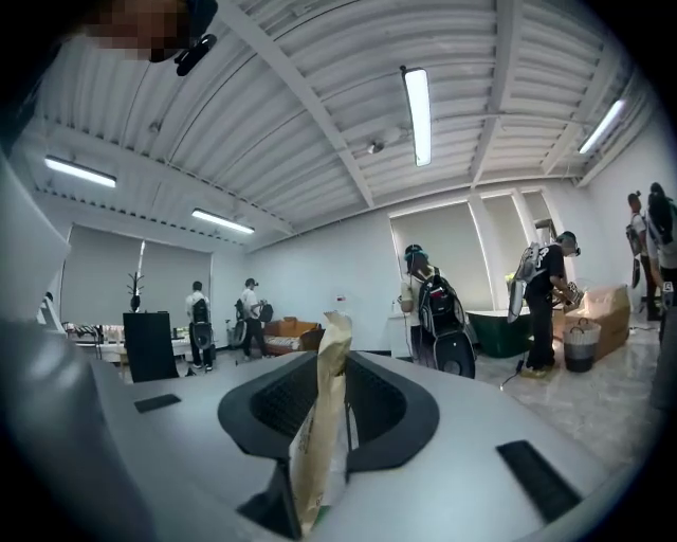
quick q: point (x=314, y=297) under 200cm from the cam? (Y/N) N.
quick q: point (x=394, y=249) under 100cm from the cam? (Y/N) N.
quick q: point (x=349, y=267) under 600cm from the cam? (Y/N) Y.
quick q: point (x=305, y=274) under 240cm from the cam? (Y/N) N.
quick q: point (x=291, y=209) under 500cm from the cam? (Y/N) Y.
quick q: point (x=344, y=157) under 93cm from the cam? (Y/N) N.
